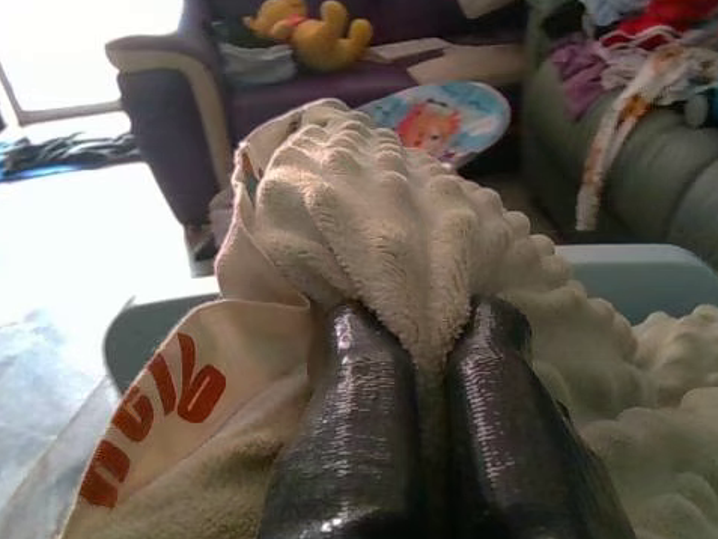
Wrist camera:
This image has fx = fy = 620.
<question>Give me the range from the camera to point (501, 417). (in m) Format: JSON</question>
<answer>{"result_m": 0.063}</answer>
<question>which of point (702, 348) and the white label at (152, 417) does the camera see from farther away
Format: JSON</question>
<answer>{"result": "point (702, 348)"}</answer>
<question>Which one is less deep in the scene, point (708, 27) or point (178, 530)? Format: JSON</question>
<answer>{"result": "point (178, 530)"}</answer>
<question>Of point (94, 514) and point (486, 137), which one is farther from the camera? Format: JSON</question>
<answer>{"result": "point (486, 137)"}</answer>
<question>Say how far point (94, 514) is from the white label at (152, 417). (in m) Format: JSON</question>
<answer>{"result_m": 0.021}</answer>
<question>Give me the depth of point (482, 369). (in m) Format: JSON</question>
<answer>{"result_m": 0.070}</answer>
